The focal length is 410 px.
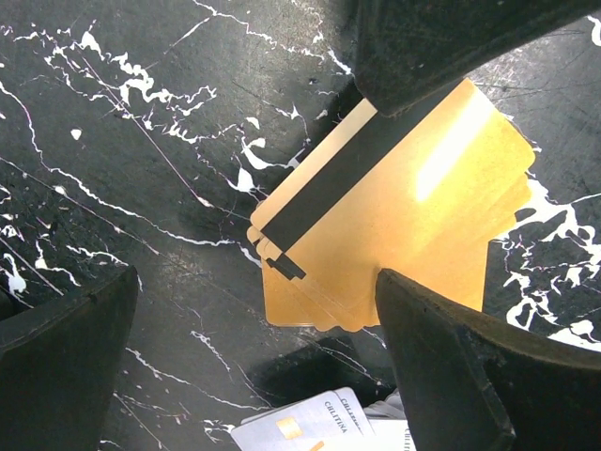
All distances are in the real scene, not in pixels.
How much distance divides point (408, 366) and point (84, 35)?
0.167m

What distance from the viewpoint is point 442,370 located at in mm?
100

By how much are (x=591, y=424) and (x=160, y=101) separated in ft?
0.518

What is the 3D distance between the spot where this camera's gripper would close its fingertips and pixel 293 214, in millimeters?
27

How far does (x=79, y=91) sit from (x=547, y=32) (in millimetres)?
158

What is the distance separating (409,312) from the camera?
12.0 cm

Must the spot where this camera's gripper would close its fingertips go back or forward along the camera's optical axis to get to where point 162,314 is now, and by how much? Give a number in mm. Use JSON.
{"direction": "forward", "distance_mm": 39}

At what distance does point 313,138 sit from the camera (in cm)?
16.2

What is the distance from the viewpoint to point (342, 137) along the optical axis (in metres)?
0.143

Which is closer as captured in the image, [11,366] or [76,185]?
[11,366]

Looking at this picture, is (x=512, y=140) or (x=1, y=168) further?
(x=1, y=168)

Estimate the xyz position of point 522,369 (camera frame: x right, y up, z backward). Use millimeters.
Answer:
(37, -24, -71)

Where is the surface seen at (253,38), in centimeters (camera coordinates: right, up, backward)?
(-1.8, 7.0, -15.1)

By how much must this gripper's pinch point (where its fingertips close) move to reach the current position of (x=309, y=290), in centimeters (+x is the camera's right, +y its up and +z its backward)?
(2.1, -0.7, -1.4)

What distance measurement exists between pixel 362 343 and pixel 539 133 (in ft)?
0.365

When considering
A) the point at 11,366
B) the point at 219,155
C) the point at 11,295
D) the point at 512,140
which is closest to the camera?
the point at 11,366

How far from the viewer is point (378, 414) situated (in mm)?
182

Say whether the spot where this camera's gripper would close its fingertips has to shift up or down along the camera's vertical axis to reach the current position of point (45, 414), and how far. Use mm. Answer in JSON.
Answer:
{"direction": "down", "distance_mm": 22}

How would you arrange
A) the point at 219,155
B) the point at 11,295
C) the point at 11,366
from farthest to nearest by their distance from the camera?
the point at 11,295 → the point at 219,155 → the point at 11,366

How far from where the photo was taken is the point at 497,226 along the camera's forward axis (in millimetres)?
155

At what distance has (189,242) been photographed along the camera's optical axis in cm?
17.6

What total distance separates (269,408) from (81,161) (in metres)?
0.148

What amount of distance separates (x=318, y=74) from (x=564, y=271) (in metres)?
0.128

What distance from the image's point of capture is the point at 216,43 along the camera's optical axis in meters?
0.152

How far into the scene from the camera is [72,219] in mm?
174

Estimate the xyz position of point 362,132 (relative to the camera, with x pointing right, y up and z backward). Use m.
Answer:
(0.021, 0.032, -0.142)

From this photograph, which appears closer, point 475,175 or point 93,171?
point 475,175
